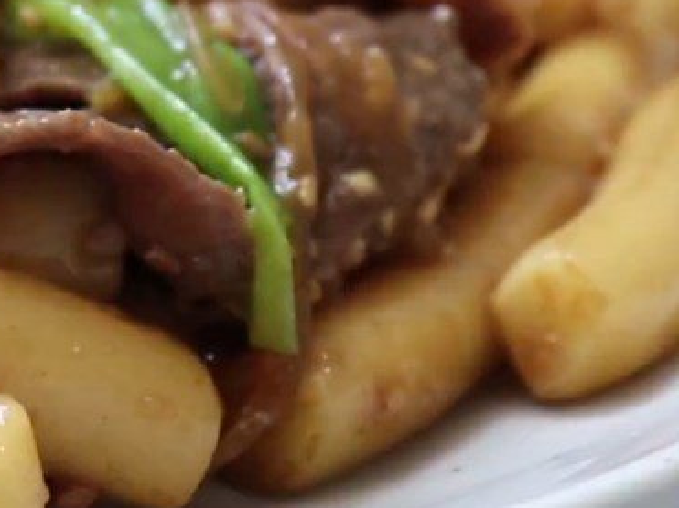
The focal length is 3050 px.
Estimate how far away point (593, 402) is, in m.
0.222
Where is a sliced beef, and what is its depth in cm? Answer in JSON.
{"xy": [171, 212], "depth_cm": 21.8}
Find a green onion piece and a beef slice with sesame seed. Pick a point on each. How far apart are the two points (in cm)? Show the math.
Green onion piece: pixel (176, 119), depth ≈ 22.6 cm
Beef slice with sesame seed: pixel (324, 119), depth ≈ 23.1 cm
Difference in the image plane ≈ 1.2 cm
Depth difference = 23.1 − 22.6 = 0.5 cm
Total distance = √(difference in the image plane² + depth difference²) = √(1.2² + 0.5²) = 1.3 cm
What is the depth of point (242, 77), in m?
0.232
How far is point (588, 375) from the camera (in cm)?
22.1
